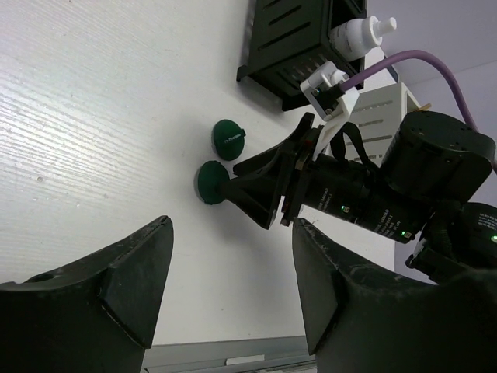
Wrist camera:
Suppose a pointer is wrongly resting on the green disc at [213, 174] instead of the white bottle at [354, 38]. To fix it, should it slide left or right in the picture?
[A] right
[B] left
[A]

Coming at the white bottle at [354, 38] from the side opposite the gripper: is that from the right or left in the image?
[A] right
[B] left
[A]

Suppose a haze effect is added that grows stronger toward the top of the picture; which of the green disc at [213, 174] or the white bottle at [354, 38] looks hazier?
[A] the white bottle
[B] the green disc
[A]

